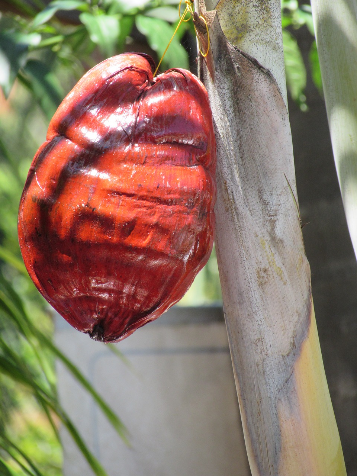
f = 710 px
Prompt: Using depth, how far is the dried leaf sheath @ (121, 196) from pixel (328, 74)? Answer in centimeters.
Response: about 31.0 centimeters

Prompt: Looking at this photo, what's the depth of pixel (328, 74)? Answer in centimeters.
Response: about 82.7 centimeters

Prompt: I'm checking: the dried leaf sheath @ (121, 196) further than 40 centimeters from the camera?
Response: yes

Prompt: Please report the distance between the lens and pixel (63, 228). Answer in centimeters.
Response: about 69.1 centimeters

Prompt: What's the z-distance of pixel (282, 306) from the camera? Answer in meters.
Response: about 0.738 meters

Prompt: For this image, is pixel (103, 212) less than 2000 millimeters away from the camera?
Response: yes

